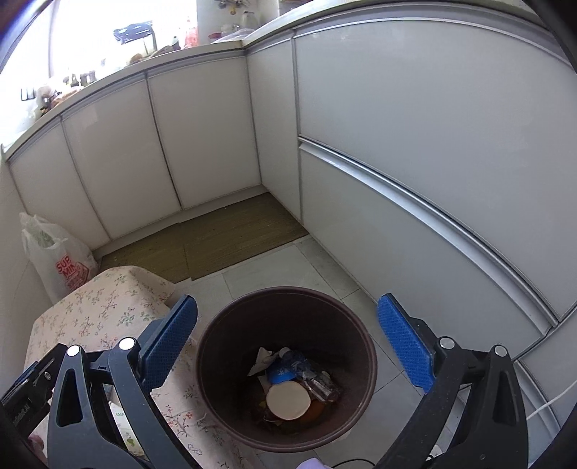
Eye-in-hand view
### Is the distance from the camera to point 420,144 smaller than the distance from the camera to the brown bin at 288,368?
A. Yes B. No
A. Yes

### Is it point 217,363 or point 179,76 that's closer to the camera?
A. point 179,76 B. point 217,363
B. point 217,363

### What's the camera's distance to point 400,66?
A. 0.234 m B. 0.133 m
A. 0.234 m

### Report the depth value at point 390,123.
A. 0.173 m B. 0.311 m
B. 0.311 m

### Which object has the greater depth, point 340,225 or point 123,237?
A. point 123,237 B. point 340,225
A. point 123,237

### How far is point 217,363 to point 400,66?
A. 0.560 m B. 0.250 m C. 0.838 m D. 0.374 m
A. 0.560 m

